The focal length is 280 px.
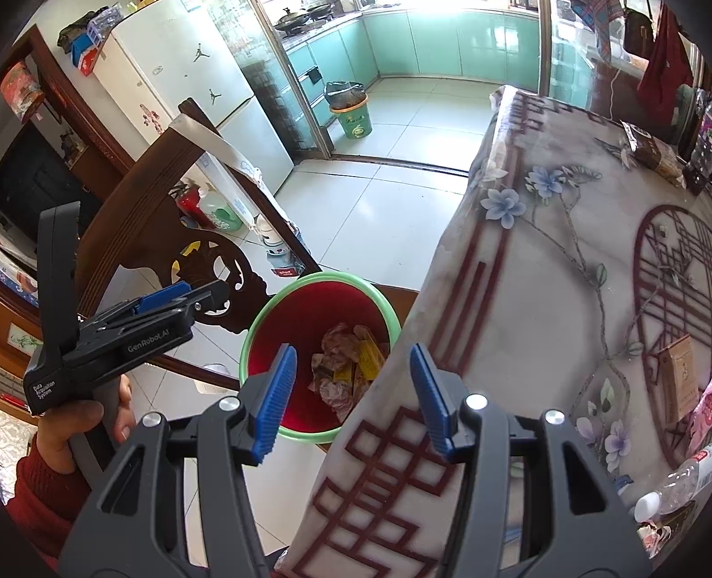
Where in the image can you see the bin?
[311, 279]

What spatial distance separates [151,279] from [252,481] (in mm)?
1621

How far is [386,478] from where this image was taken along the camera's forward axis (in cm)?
20.6

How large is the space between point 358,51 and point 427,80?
26.78 inches

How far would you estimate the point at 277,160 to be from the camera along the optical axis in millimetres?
1566

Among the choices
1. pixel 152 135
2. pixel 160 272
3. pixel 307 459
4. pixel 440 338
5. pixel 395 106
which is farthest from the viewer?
pixel 395 106

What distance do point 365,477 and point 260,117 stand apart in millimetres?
1692

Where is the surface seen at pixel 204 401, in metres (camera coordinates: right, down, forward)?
(-0.757, 0.572, 1.156)

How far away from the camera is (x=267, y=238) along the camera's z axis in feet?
2.011

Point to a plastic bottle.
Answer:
(680, 483)

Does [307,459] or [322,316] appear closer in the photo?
[322,316]

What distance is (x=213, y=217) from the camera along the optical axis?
1503 mm

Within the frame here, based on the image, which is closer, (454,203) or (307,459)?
(307,459)

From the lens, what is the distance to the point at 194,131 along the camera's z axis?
342 millimetres

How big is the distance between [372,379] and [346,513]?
0.946 feet

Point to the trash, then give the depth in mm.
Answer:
(347, 362), 508 mm

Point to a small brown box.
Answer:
(678, 380)

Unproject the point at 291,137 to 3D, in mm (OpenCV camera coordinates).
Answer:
(-442, -1031, 1648)

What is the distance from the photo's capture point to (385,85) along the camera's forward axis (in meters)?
2.062

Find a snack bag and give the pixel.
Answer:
[653, 151]

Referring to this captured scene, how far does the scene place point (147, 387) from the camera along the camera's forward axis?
1293 millimetres

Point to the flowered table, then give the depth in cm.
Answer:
(558, 268), 24.4 cm

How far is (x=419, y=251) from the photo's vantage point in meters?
1.176
